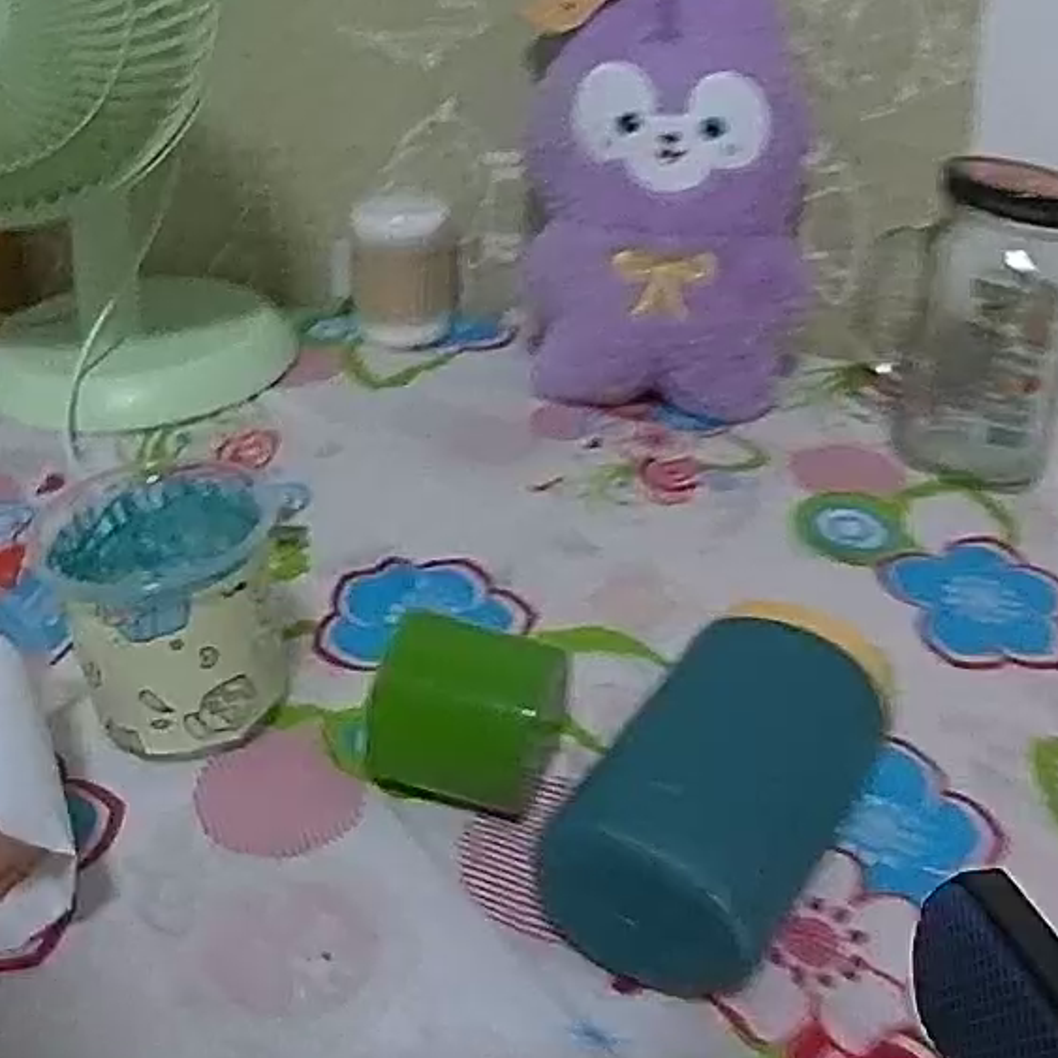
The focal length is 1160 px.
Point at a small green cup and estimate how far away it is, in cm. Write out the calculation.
Location: (461, 716)
Opposite edges: (443, 805), (488, 628)
Size in pixels = sqrt((488 - 443)**2 + (805 - 628)**2) = 183 px
Actual size ~ 5.3 cm
Distance from the camera = focal length * actual size / size in pixels = 1160 * 5.3 / 183 = 33.6 cm
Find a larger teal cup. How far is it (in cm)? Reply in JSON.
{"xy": [713, 801], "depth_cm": 26.8}
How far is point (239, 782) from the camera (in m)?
0.345
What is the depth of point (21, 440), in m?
0.542
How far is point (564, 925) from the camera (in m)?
0.283
